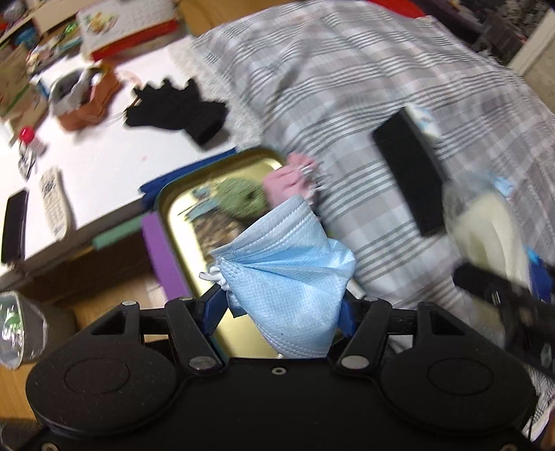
What's the distance to the surface at (275, 39) from the camera position? Tell me briefly.
Answer:
I'd say 41.4 cm.
What's the distance to the surface at (102, 272) from the camera position? Tell me briefly.
Answer:
It's 56.3 cm away.
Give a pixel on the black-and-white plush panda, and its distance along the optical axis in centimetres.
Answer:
I can't see the black-and-white plush panda here.
Let me know the depth of the white table at (104, 167). Tell me briefly.
Answer:
Roughly 37.9 cm from the viewpoint.
In this picture, how far from the camera is the light blue face mask? Tell me briefly.
Answer:
The depth is 12.7 cm.
